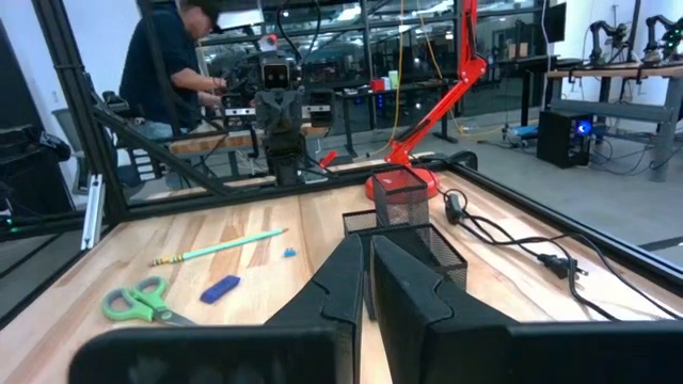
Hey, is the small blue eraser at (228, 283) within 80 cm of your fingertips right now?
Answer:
yes
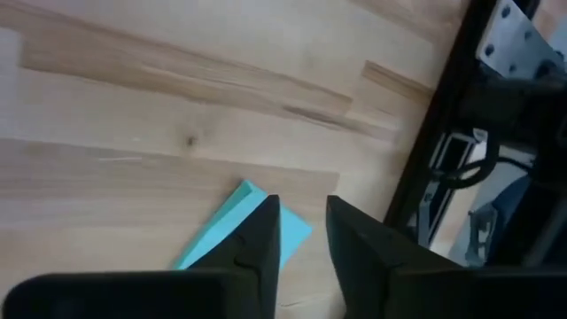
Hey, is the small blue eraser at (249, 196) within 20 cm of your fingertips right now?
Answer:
yes
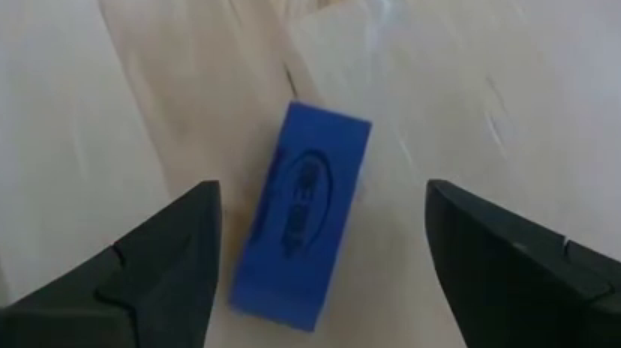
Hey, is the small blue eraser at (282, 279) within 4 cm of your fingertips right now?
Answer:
yes
